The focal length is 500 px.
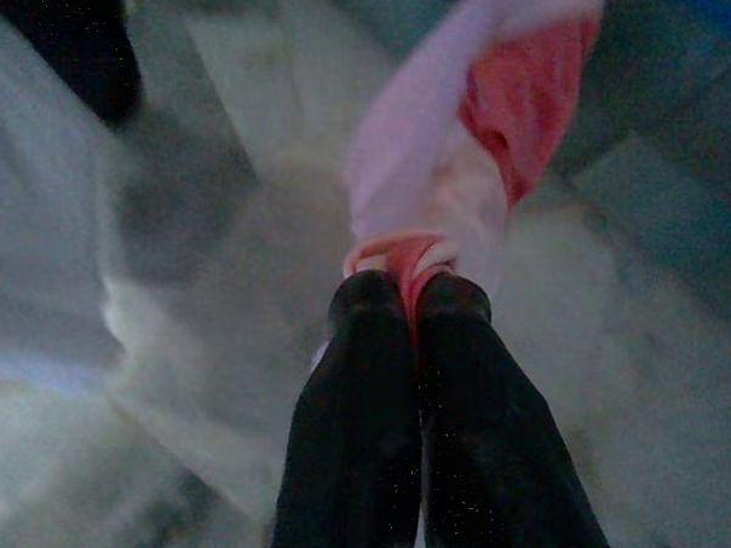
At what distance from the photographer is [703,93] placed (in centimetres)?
43.5

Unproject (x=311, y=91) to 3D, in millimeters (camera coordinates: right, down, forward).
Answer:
(-85, -286, 772)

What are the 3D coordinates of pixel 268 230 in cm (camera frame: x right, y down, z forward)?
(-13.7, -6.0, 69.3)

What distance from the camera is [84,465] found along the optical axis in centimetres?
59.4

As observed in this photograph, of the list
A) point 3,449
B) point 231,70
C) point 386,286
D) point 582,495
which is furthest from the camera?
point 231,70

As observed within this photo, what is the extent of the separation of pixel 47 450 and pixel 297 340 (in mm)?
322

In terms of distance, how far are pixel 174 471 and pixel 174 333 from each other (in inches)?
6.66

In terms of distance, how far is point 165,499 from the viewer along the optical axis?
593 mm

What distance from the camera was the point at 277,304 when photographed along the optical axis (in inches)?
26.30

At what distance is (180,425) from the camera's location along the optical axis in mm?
616

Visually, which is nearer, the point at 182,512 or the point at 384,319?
the point at 384,319

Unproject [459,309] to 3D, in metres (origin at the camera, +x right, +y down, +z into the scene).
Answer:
(0.015, 0.006, 0.077)

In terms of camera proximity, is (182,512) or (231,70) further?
(231,70)

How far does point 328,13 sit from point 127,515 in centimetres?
79.6

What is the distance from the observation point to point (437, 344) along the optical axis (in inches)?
2.80

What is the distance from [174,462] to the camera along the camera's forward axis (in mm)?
604

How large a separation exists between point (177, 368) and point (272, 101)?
1.370 ft

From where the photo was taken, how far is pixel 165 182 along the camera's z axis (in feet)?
2.275

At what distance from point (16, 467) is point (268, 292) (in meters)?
0.358

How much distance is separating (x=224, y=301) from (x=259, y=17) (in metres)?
0.480

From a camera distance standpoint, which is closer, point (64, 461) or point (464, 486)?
point (464, 486)

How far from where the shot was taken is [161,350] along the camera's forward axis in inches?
25.02

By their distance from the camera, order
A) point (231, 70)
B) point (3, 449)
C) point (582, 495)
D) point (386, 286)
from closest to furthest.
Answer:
point (582, 495), point (386, 286), point (3, 449), point (231, 70)
